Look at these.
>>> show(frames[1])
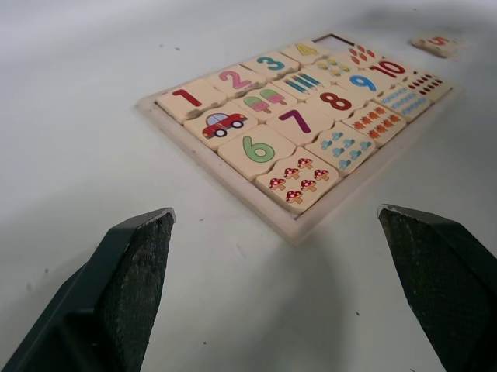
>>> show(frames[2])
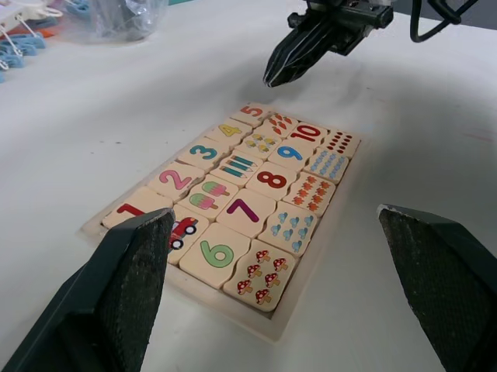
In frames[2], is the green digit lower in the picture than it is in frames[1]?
yes
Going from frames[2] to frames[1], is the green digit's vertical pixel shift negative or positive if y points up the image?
positive
